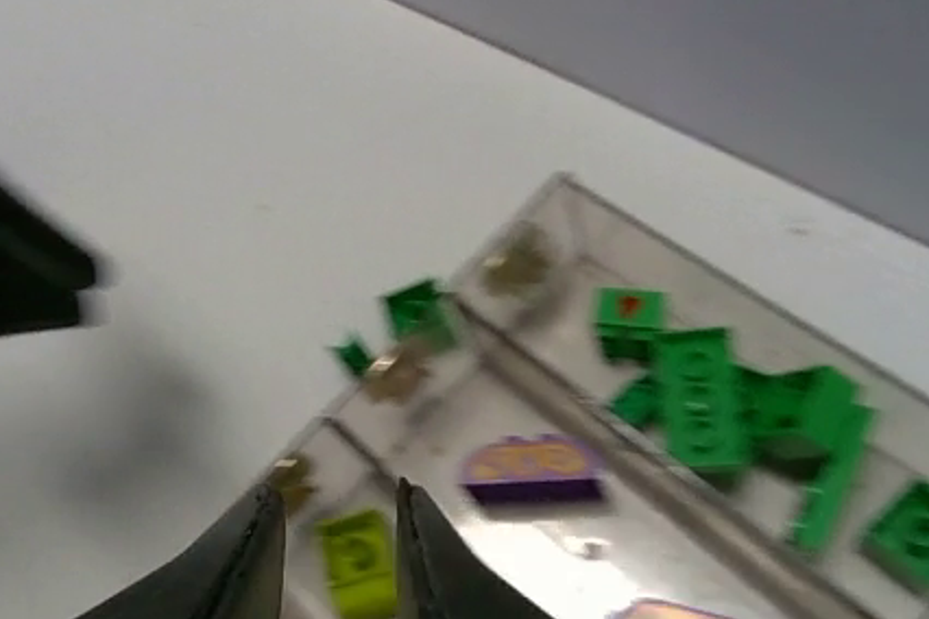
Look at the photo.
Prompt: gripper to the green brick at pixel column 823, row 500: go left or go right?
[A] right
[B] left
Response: [A] right

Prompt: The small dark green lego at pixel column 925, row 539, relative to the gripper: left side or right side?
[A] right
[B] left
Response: [A] right

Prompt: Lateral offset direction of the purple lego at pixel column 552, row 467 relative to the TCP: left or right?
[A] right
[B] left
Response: [A] right

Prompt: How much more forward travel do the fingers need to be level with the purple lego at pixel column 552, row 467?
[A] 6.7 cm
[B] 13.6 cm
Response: [B] 13.6 cm

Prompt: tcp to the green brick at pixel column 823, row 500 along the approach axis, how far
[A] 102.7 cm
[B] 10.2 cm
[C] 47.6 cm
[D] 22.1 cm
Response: [B] 10.2 cm

